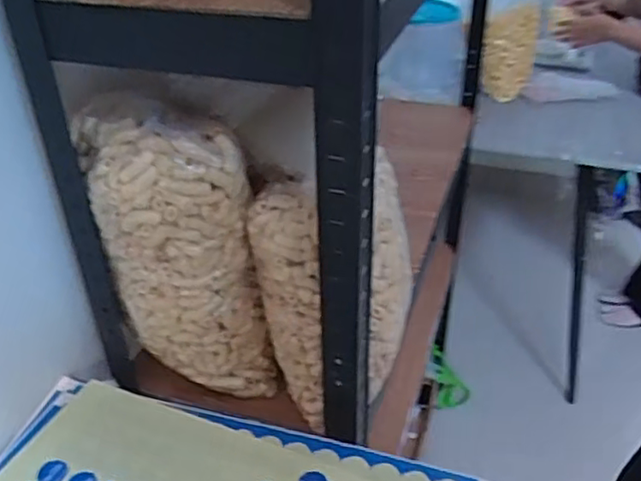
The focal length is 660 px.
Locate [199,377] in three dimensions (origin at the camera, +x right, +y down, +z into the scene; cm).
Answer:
(-13.4, 15.2, 72.8)

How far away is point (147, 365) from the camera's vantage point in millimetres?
762

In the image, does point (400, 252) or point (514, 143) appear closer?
point (400, 252)

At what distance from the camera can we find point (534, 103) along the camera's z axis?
164.0 cm

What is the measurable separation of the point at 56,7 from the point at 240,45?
148 mm

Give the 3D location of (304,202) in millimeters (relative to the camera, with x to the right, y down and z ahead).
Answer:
(-15, -36, 618)

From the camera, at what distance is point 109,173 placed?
0.576 metres

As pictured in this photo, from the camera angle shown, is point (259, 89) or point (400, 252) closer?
point (259, 89)

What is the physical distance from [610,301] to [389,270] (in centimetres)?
162.4

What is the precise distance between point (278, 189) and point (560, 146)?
1034 millimetres

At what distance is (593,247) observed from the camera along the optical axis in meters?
2.097

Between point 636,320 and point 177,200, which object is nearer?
point 177,200

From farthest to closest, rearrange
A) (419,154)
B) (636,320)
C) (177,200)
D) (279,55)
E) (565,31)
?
(636,320), (565,31), (419,154), (177,200), (279,55)

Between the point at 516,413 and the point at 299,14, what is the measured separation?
1.574m

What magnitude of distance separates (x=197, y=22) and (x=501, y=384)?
1529mm

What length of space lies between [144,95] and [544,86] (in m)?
1.339

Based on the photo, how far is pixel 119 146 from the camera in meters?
0.588

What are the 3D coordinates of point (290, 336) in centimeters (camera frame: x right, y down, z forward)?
(-3.1, 10.1, 68.9)

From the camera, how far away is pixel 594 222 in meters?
2.205

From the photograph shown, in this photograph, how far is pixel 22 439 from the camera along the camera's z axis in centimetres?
68.3

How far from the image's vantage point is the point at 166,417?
695 mm

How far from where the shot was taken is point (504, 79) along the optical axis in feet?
5.517

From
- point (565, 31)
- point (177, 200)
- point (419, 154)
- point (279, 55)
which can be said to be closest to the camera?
point (279, 55)
